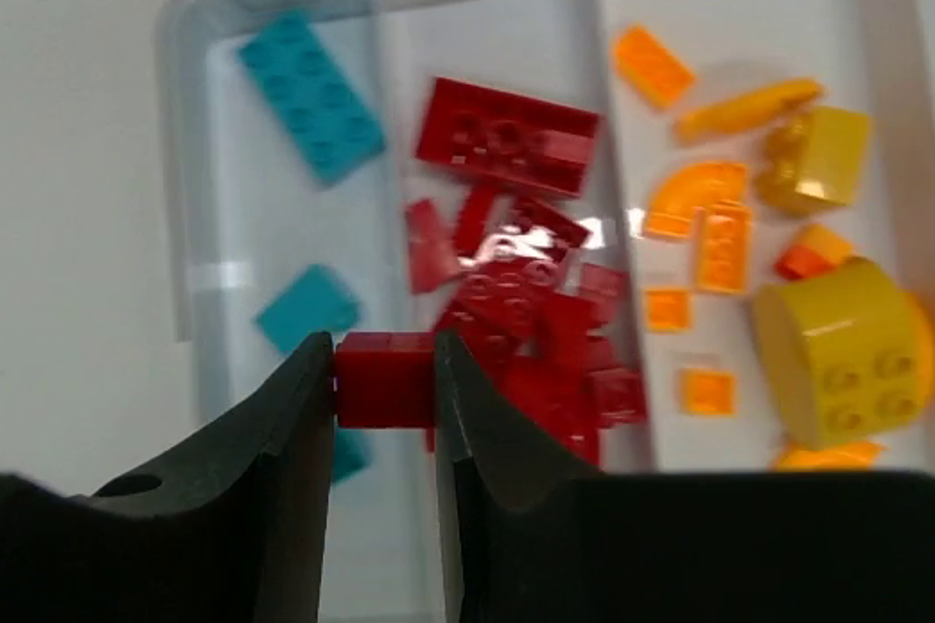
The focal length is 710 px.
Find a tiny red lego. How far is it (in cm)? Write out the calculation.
Location: (481, 131)
Edge pixels: (425, 119), (589, 156)
Size in pixels = sqrt((589 - 425)^2 + (156 - 119)^2) = 168 px
Actual size ≈ 6.1 cm
Distance from the camera = focal length * actual size / size in pixels = 710 * 6.1 / 168 = 25.8 cm
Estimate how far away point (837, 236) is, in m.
0.249
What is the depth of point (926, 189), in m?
0.241
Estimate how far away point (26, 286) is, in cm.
31.4
